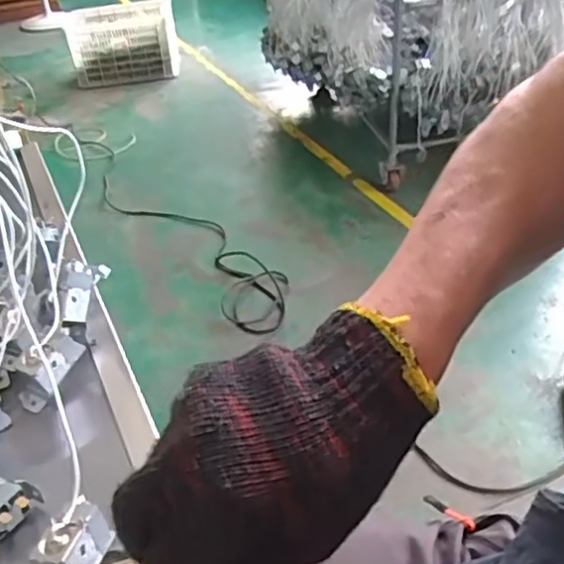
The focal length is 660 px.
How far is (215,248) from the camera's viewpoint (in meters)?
1.988

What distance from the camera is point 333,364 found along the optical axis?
0.917 feet

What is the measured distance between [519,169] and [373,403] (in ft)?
0.481

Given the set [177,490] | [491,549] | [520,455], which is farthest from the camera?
[520,455]

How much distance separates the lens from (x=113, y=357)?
583 millimetres

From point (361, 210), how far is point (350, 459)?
1843 mm

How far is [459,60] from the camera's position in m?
1.901

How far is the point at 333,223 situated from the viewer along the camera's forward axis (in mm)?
2024

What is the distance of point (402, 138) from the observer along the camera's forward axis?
6.700ft

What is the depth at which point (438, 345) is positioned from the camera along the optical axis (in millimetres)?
287

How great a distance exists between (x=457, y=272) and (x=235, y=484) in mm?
142

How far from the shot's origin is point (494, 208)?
1.073 feet

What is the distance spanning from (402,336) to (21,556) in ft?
1.023

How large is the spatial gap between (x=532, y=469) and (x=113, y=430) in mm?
1090

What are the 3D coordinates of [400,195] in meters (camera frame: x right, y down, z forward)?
(0.364, -0.264, 2.044)

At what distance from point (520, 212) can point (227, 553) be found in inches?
8.26

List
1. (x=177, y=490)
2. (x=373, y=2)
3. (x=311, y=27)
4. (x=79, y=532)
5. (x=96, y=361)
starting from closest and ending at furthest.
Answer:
1. (x=177, y=490)
2. (x=79, y=532)
3. (x=96, y=361)
4. (x=373, y=2)
5. (x=311, y=27)

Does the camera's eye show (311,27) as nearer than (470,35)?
No

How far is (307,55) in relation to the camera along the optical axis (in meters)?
2.189

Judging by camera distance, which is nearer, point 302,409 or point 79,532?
point 302,409

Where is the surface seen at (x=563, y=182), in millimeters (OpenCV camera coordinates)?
(140, -49, 336)

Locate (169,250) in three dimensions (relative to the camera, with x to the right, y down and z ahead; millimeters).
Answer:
(-339, -96, 1978)

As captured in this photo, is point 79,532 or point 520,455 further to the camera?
point 520,455
